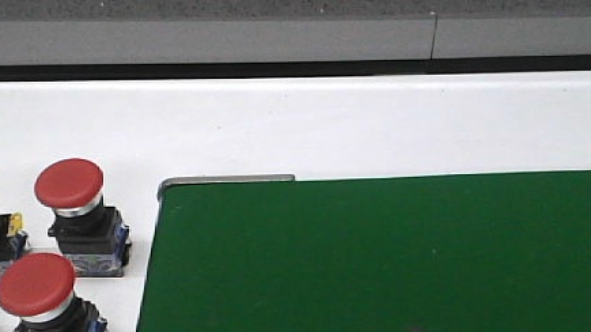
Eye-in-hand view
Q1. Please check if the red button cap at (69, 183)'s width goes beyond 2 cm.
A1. yep

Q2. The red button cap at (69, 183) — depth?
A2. 37.8 cm

